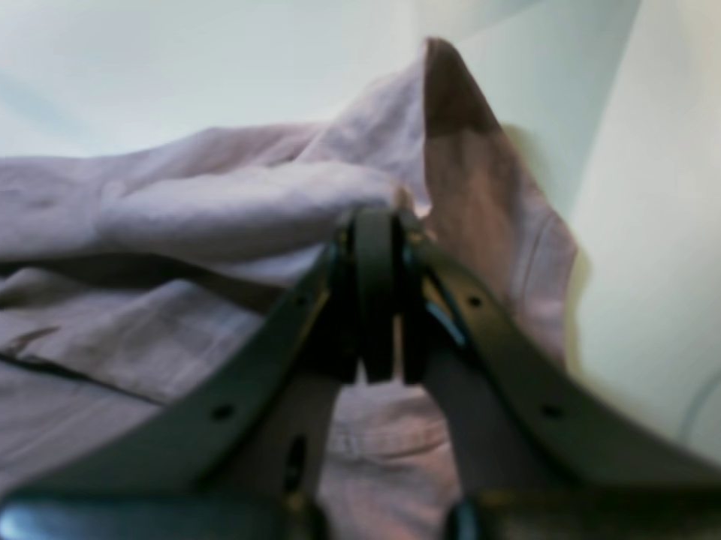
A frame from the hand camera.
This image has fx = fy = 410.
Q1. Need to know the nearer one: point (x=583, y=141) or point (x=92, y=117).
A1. point (x=583, y=141)

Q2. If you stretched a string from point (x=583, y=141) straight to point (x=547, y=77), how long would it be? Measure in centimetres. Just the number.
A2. 4.8

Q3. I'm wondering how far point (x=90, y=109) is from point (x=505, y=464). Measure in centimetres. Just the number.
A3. 33.2

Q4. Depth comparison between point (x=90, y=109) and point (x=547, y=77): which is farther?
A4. point (x=90, y=109)

